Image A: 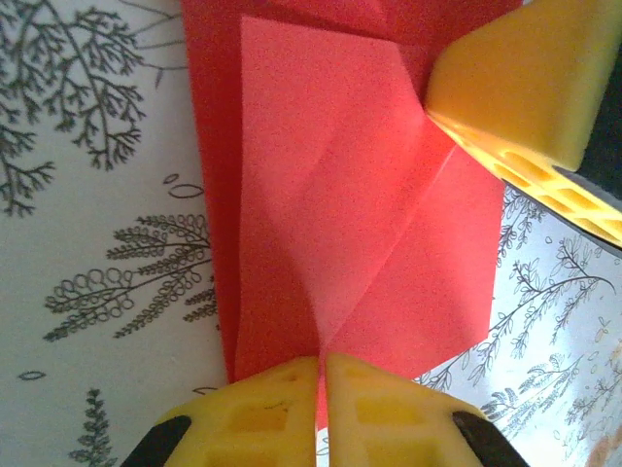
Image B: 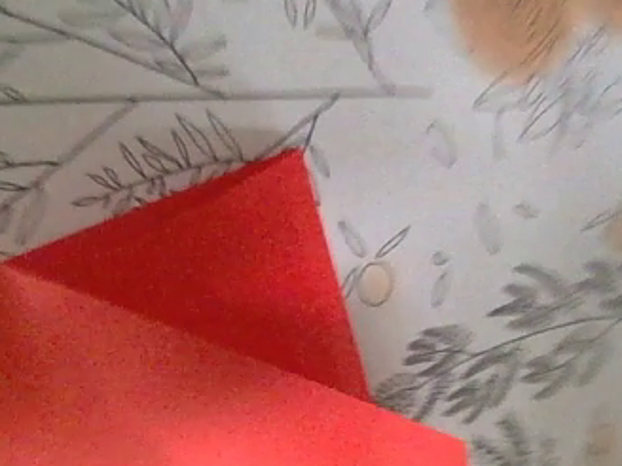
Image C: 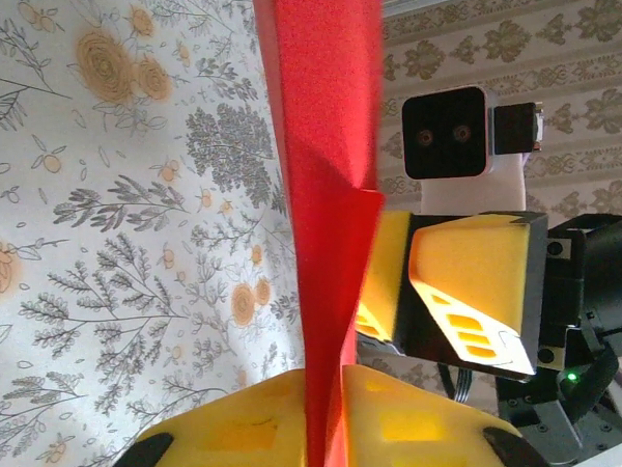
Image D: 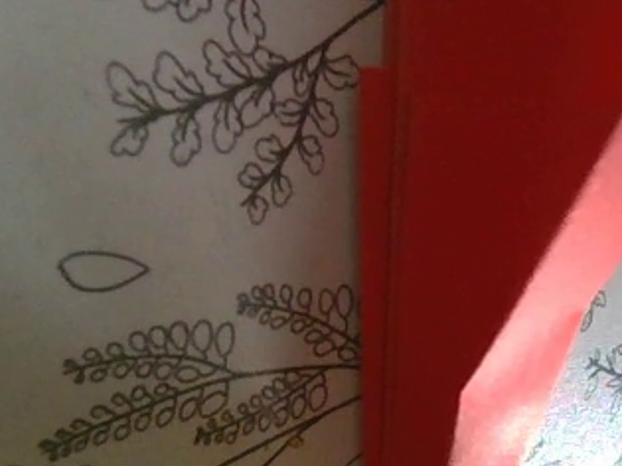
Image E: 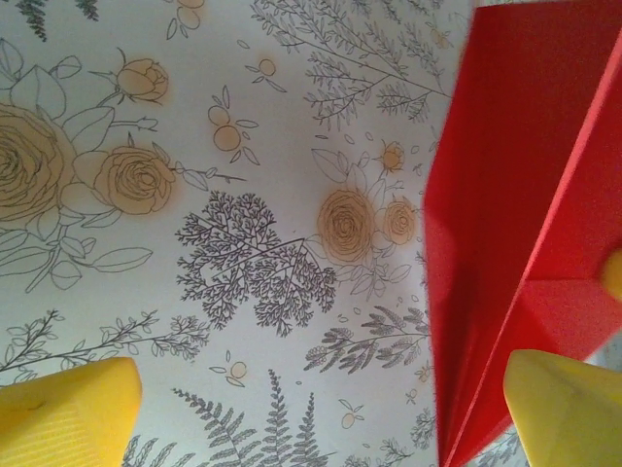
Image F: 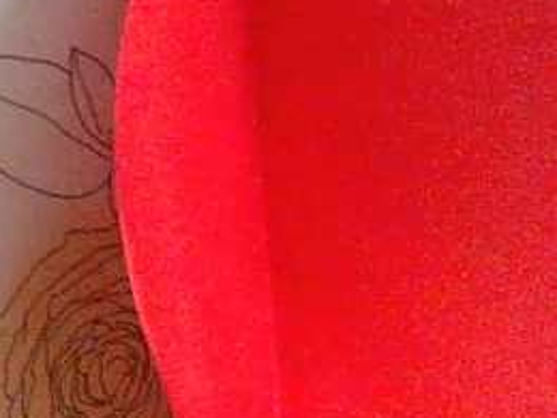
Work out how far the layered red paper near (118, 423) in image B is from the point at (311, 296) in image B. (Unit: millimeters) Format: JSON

{"answer_mm": 43}

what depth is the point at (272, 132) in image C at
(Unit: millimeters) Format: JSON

{"answer_mm": 471}

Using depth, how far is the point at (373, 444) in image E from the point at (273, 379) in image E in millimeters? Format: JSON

{"answer_mm": 81}

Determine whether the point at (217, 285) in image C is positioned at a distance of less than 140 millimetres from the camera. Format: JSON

{"answer": false}

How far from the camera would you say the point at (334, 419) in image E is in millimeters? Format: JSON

{"answer_mm": 196}

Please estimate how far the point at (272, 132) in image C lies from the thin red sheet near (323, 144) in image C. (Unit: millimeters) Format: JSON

{"answer_mm": 405}

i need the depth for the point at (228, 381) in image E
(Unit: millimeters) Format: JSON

{"answer_mm": 164}

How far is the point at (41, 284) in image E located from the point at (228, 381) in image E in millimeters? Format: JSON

{"answer_mm": 81}

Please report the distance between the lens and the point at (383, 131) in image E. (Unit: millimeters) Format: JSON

{"answer_mm": 224}

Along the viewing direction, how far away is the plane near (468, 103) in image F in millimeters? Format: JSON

{"answer_mm": 95}

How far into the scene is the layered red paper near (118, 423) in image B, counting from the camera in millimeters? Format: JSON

{"answer_mm": 122}

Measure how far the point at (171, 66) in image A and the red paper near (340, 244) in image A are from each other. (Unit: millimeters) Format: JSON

{"answer_mm": 51}

